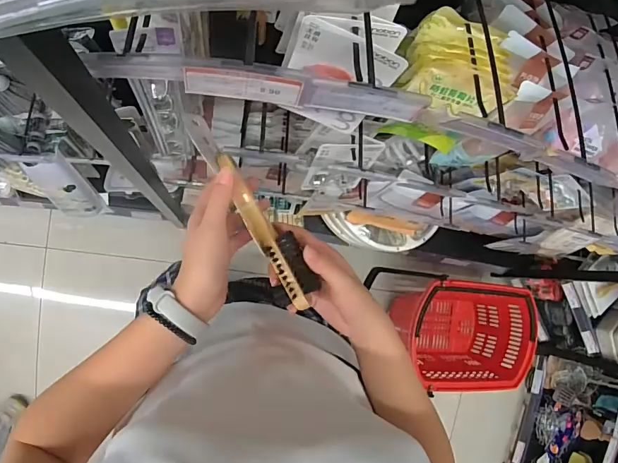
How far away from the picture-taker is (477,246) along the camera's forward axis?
4.722 ft

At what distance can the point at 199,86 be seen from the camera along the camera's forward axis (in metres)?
0.340

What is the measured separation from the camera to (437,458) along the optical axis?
1.342 ft

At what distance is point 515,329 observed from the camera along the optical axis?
1403 millimetres

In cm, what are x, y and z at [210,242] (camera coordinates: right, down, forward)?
(-8.1, 0.9, 35.2)

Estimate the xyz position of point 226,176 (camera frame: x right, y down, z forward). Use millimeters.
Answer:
(-70, -48, 368)

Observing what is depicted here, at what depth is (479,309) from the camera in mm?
1613

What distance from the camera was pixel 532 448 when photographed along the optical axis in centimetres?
158.6

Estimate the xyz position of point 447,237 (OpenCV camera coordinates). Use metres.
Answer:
(0.461, 0.010, 1.393)

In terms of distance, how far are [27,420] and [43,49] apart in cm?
71.4

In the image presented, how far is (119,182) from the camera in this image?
1.234m

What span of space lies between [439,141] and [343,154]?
159 mm

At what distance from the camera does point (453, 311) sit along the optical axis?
1663mm

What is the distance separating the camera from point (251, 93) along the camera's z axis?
0.343 meters
